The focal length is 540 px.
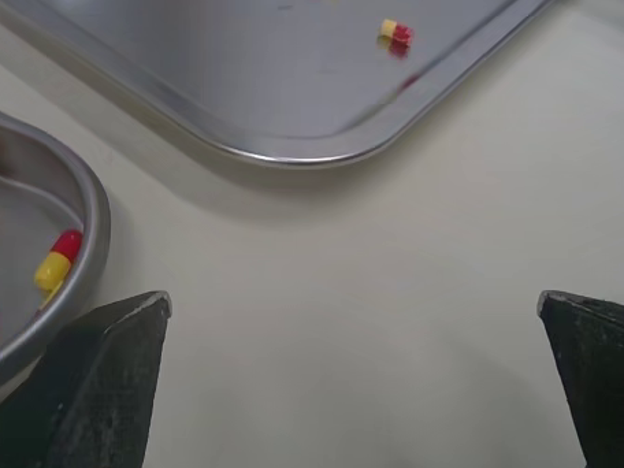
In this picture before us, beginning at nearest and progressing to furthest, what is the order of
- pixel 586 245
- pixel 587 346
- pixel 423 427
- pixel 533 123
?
pixel 587 346 < pixel 423 427 < pixel 586 245 < pixel 533 123

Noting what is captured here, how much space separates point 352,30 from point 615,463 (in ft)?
0.72

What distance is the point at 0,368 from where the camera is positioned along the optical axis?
0.376 ft

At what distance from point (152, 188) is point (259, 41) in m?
0.10

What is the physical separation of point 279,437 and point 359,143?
94 mm

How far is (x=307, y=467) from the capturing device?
0.13 meters

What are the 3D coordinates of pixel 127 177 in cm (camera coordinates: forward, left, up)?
(17.3, 5.9, 1.8)

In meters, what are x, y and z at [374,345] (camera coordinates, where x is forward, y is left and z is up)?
(0.150, -0.017, -0.031)

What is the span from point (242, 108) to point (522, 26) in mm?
139

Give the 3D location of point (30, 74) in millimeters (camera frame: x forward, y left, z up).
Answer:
(199, 103, 58)

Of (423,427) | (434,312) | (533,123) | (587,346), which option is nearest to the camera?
(587,346)

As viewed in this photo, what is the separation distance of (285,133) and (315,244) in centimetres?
5.0

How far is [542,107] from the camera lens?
0.777 feet

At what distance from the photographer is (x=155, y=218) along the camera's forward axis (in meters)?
0.16

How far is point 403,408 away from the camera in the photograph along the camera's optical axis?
13.9cm

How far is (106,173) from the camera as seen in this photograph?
0.17 meters

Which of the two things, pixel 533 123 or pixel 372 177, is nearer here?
pixel 372 177

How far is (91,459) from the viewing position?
0.06 meters

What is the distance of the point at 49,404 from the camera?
0.06 meters

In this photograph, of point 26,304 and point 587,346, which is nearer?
point 587,346

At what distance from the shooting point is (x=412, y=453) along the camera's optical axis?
5.20 inches

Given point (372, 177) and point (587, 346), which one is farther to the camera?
point (372, 177)
